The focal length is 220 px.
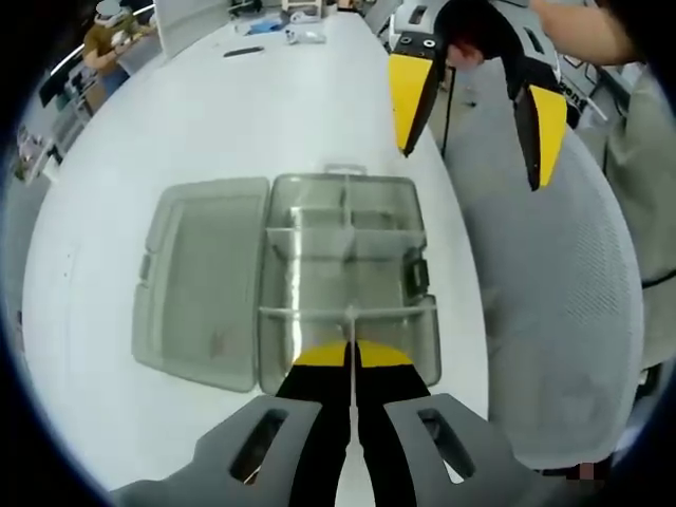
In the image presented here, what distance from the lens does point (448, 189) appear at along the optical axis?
246 millimetres

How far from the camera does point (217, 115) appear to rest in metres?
0.26

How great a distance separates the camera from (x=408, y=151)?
0.08 m

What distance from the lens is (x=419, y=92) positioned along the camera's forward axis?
0.232 ft

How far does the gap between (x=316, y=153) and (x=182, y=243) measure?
175 mm

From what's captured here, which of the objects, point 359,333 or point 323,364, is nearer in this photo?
point 323,364

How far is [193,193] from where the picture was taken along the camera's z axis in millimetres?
169

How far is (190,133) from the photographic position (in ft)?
0.80

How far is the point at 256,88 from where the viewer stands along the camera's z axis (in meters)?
0.30

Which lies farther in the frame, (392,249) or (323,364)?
(392,249)

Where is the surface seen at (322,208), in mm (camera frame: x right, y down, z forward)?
(-23, -35, 205)

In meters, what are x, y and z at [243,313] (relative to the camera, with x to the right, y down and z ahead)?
(-0.077, 0.049, 0.147)

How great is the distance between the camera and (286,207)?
0.20 m

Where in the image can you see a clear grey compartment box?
[317, 278]

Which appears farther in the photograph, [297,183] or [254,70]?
[254,70]

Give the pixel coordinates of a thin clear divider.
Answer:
(349, 324)

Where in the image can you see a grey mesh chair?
(549, 316)

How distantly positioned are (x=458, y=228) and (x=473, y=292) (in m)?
0.07

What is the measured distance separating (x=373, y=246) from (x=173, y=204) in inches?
7.52

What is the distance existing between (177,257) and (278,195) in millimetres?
116

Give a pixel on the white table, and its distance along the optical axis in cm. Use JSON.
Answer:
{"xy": [255, 116], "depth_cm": 26.3}
